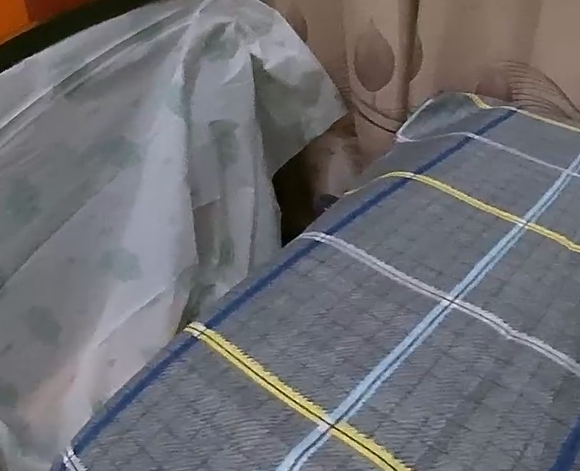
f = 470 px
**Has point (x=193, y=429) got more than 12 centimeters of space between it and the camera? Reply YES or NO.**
YES

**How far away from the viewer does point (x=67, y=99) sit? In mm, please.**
560 millimeters.

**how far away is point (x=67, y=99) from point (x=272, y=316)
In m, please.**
approx 0.464 meters

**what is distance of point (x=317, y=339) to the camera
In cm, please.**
The camera is 26.1 centimeters from point (x=317, y=339).

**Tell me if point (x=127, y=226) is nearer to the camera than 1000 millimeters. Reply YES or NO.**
YES

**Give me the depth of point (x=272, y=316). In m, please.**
0.282 meters or so.

